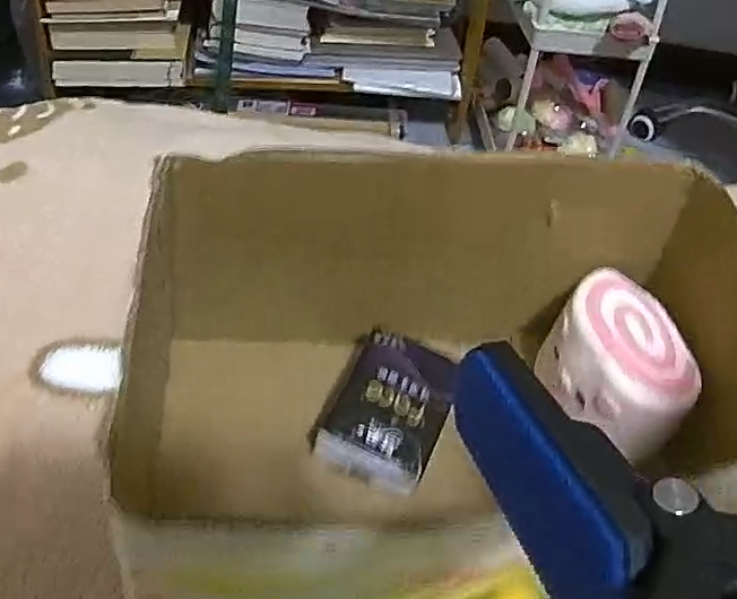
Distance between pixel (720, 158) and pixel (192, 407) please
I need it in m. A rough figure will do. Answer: 1.22
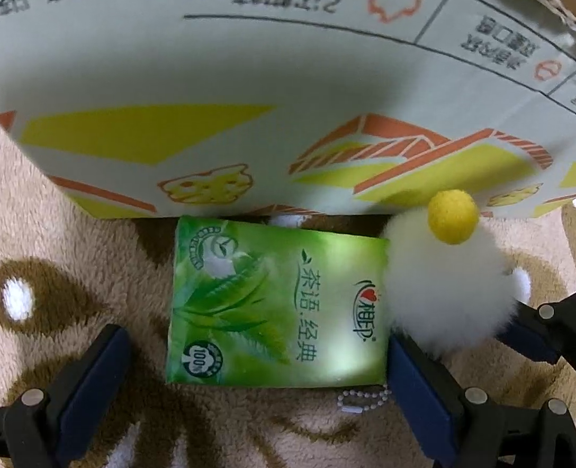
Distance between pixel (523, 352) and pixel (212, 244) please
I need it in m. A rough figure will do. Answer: 0.13
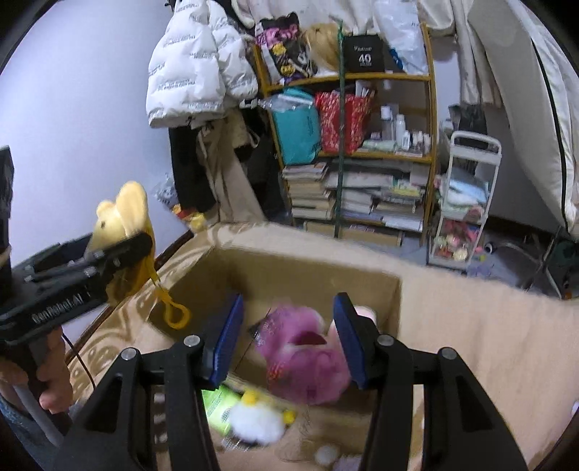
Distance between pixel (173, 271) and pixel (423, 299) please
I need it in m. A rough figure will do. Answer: 0.53
